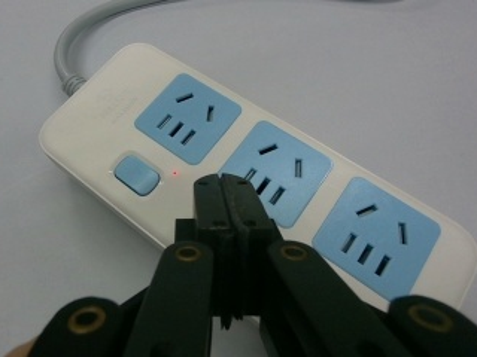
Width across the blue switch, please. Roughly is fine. around 1cm
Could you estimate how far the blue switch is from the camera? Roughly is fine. around 13cm
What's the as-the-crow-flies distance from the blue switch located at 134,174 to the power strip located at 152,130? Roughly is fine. around 2cm
